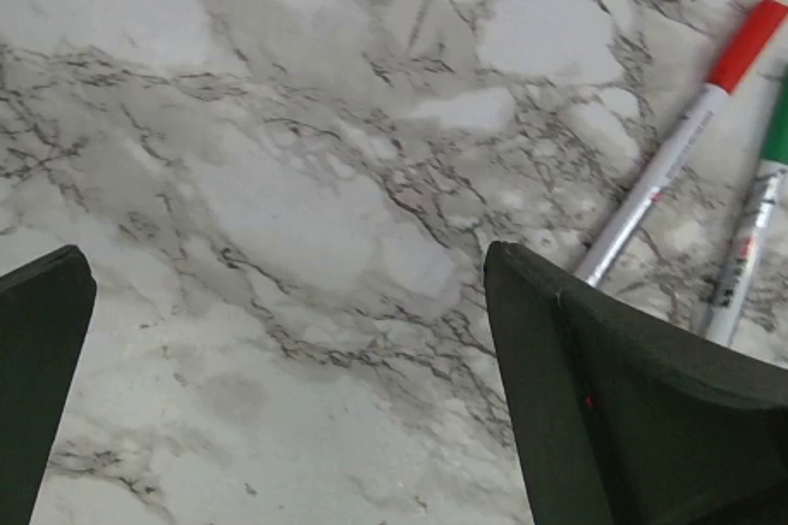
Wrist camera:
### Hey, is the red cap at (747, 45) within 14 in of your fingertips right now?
Yes.

